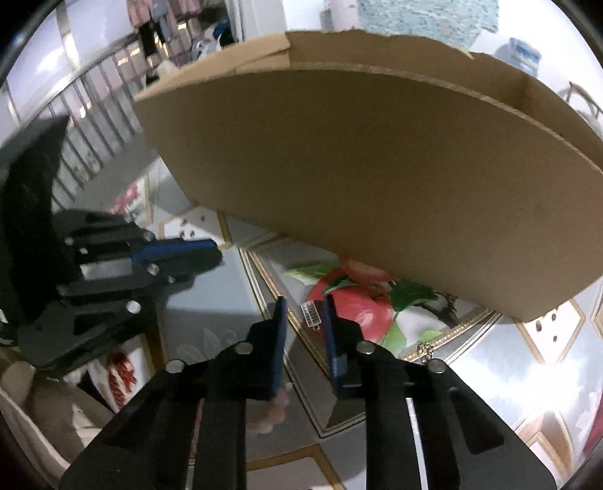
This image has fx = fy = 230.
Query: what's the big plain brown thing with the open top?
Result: it's an open cardboard box.
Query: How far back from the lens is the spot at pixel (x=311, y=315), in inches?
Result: 5.1 in
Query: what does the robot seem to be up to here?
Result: it looks like it's reaching for a small item on the table, maybe to put it in the box.
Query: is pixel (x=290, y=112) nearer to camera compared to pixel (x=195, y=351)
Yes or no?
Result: yes
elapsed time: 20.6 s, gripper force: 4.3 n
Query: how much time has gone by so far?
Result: 20.6 s
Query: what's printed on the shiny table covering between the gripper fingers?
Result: red fruit with green leaves
